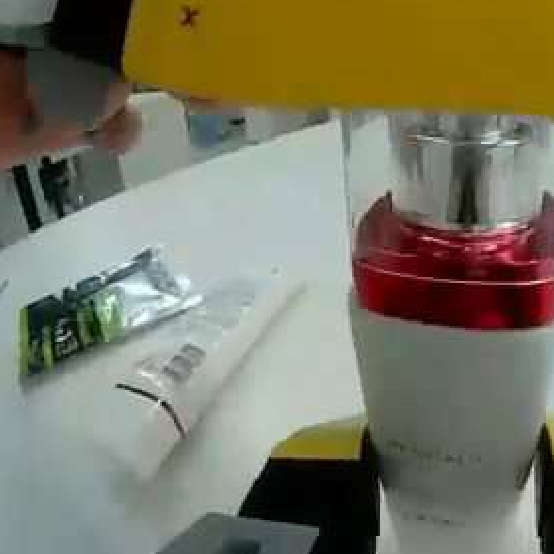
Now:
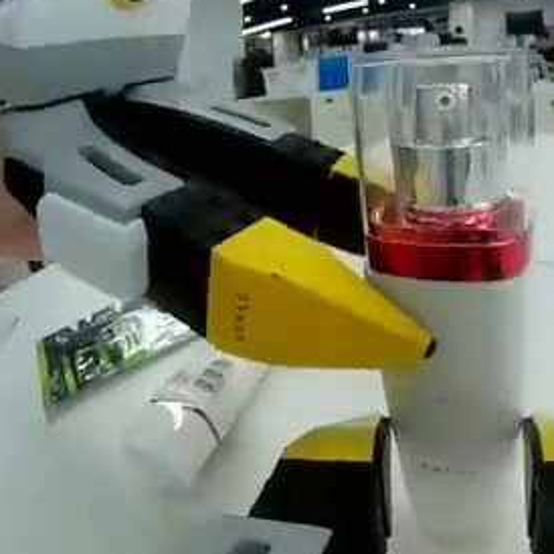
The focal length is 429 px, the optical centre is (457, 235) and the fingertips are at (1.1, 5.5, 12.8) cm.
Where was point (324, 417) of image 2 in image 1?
[310, 417]
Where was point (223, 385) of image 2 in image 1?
[191, 374]
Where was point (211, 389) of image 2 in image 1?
[178, 378]
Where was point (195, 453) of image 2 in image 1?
[158, 447]
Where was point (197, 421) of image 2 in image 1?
[161, 414]
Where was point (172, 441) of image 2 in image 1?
[135, 435]
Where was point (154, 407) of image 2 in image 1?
[121, 394]
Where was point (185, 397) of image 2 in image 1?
[151, 385]
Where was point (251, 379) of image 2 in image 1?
[224, 367]
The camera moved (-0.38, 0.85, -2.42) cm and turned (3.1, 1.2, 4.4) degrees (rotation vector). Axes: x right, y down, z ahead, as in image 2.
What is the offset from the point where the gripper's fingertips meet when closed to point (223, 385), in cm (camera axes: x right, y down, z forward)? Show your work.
Same point in image 1: (191, 374)
Lens distortion: too large to triangulate
Depth by eye ≈ 18.4 cm
Right of the camera ≈ -11.8 cm
Down from the camera ≈ 7.6 cm
From the fingertips = (right, down, depth) - fingertips = (-11.8, 7.6, 18.4) - (1.1, 5.5, 12.8) = (-12.9, 2.1, 5.6) cm
If I closed now, would that point be between the fingertips? no
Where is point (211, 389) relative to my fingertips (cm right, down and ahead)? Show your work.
Same point in image 1: (178, 378)
Lens distortion: too large to triangulate
Depth by eye ≈ 17.8 cm
Right of the camera ≈ -12.2 cm
Down from the camera ≈ 7.6 cm
From the fingertips = (right, down, depth) - fingertips = (-12.2, 7.6, 17.8) - (1.1, 5.5, 12.8) = (-13.3, 2.1, 5.0) cm
If I closed now, would that point be between the fingertips? no
